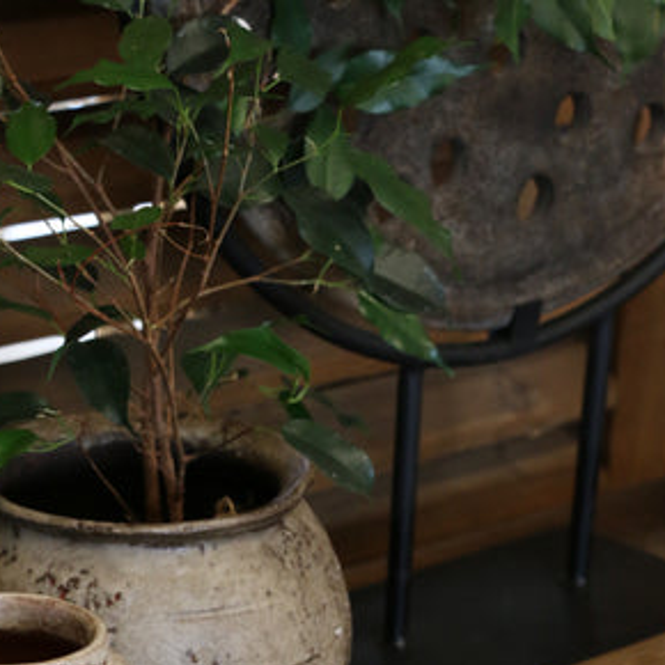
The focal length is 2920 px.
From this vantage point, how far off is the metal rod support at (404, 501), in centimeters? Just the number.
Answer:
211.4
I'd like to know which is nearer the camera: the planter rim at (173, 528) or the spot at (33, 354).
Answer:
planter rim at (173, 528)
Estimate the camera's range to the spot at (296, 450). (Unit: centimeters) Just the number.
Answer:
182.4
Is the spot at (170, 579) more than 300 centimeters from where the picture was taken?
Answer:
No
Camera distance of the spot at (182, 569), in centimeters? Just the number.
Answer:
175.6
